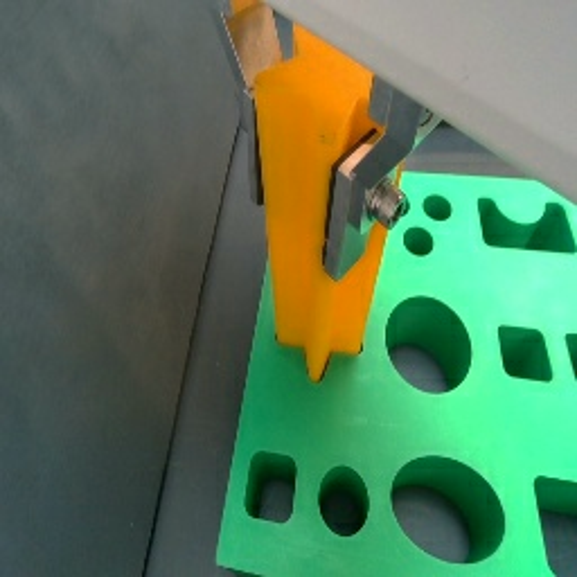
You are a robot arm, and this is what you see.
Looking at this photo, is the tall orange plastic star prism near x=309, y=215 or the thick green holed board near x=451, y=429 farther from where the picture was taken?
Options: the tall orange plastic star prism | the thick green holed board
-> the thick green holed board
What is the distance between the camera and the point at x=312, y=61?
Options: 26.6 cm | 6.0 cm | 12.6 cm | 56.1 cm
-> 12.6 cm
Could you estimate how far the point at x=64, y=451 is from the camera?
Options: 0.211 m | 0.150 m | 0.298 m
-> 0.211 m
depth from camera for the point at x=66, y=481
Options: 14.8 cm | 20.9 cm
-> 20.9 cm
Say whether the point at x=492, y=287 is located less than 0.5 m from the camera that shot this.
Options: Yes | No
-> Yes
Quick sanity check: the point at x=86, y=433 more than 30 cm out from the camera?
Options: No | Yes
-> No
